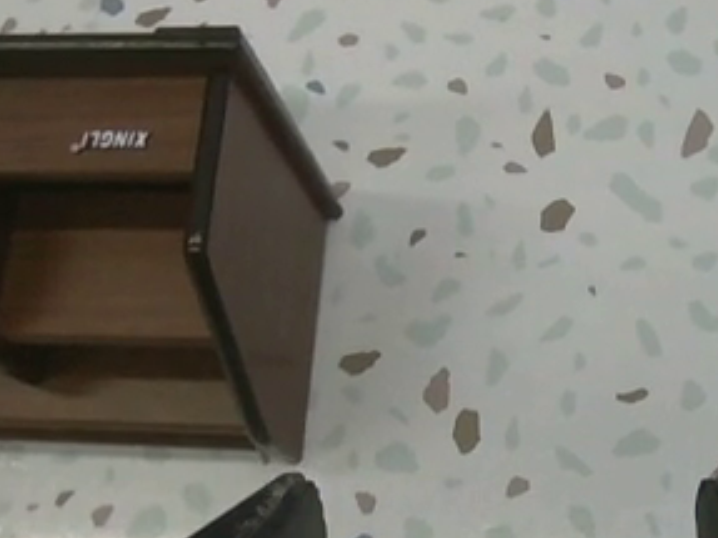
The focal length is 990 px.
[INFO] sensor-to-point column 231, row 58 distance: 37 centimetres
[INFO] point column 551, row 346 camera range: 44 centimetres
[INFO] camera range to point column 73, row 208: 41 centimetres
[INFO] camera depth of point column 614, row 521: 40 centimetres
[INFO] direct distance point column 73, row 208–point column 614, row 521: 25 centimetres
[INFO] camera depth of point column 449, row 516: 42 centimetres
